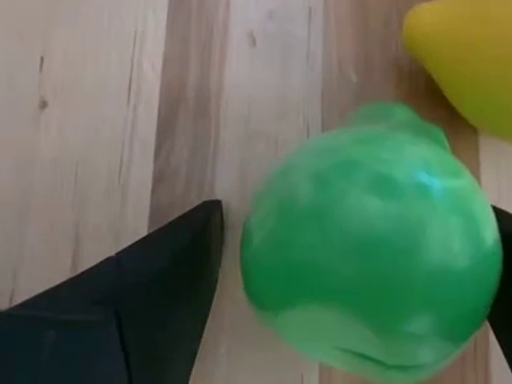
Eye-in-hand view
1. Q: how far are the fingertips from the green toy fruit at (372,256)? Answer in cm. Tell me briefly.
The green toy fruit at (372,256) lies roughly 3.8 cm from the fingertips.
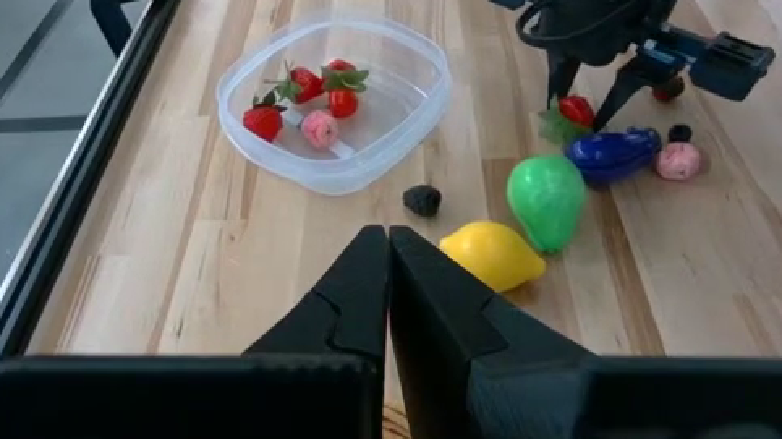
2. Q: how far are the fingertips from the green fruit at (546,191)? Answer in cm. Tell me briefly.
The green fruit at (546,191) lies roughly 24.8 cm from the fingertips.
